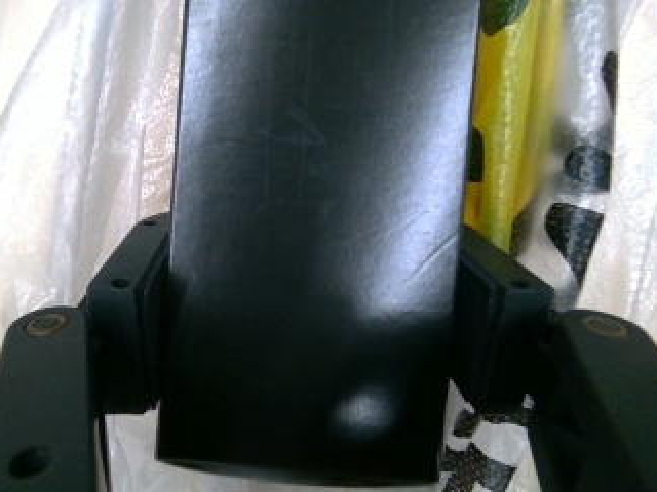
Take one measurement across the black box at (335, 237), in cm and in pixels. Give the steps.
True size ≈ 5.2 cm
Edges: (172, 225), (456, 247)
Apparent size = sqrt((456 - 172)^2 + (247 - 225)^2) = 285 px
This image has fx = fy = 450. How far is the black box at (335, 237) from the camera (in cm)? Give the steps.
Depth = focal length * true size / apparent size = 450 * 5.2 / 285 = 8.2 cm
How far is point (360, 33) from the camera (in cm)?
7.9
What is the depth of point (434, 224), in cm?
8.0
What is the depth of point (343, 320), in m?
0.079
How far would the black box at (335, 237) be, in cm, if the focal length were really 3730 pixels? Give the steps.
Depth = focal length * true size / apparent size = 3730 * 5.2 / 285 = 68.1 cm
